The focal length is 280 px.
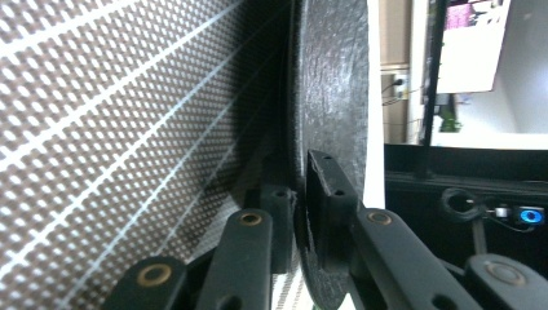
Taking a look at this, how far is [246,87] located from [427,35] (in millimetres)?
1634

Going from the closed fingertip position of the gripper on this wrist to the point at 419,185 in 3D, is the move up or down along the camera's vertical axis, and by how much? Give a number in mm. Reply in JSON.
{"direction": "down", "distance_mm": 151}

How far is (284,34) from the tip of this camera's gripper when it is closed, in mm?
59

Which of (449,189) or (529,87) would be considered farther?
(529,87)

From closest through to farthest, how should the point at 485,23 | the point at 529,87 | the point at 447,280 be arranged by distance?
the point at 447,280, the point at 485,23, the point at 529,87

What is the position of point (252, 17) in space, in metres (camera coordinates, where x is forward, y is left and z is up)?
(0.105, 0.008, 0.052)

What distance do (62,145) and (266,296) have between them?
0.044 m

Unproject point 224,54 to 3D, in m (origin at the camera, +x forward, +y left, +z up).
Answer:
(0.091, 0.016, 0.033)

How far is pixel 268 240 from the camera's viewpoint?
61 millimetres

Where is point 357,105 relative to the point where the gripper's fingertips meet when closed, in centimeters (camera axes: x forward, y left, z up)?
(11.5, -5.8, 4.8)

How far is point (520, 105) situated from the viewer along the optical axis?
9.026 feet

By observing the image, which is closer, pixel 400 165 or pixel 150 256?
pixel 150 256

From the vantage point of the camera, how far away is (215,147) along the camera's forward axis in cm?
9.0

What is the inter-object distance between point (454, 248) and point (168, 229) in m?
1.729

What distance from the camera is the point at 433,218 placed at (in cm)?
147.1

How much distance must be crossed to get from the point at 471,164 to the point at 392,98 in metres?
0.565

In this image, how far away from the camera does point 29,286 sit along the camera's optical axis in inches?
1.82

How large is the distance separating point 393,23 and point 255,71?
1.579 meters

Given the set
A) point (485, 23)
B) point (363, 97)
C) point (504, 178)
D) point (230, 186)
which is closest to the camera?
point (230, 186)

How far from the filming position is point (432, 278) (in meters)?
0.049

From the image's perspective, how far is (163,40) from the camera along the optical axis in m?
0.068

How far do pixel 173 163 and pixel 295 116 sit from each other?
3.8 cm

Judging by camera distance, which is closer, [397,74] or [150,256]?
[150,256]

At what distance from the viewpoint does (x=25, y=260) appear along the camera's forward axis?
4.5cm

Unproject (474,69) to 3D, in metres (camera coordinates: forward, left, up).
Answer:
(1.771, -1.279, 0.550)

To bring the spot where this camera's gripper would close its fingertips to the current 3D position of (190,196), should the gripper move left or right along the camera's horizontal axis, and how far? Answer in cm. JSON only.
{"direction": "left", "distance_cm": 3.4}

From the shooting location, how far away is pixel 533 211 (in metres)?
1.273
